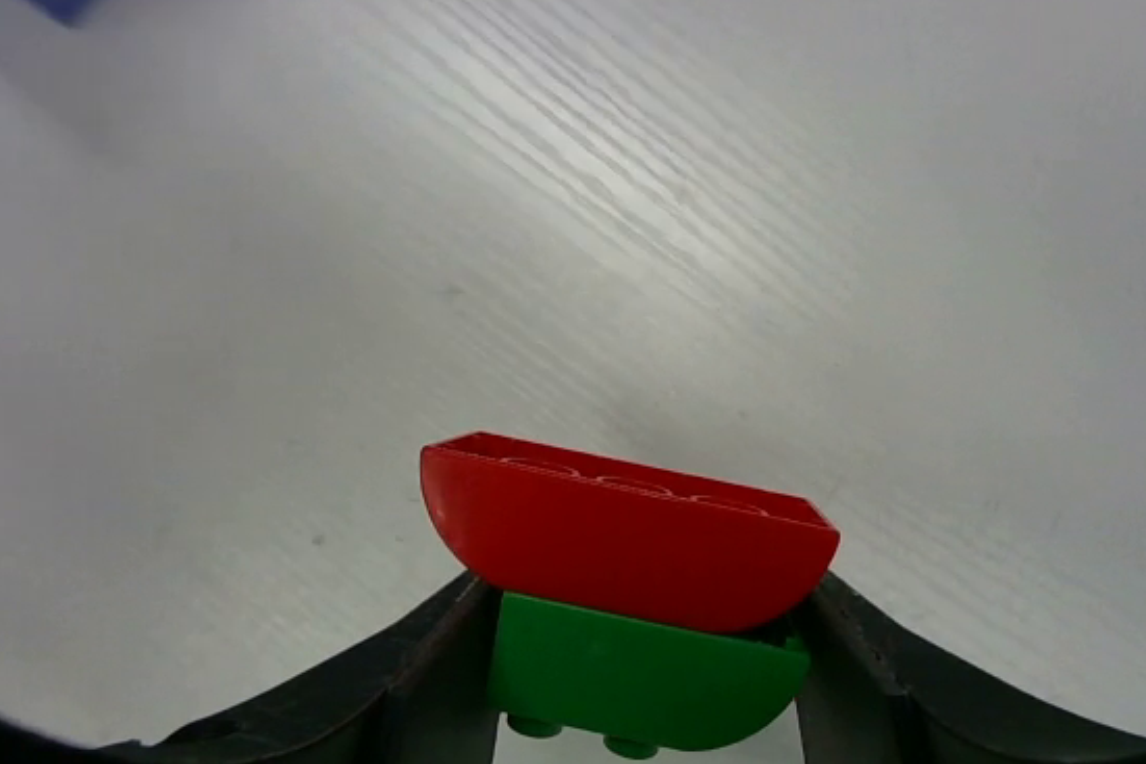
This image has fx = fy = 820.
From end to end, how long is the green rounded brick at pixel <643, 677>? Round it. 2 inches
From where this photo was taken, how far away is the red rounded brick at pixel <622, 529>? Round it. 5 inches
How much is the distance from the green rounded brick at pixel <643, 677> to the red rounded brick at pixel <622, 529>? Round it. 1 inch
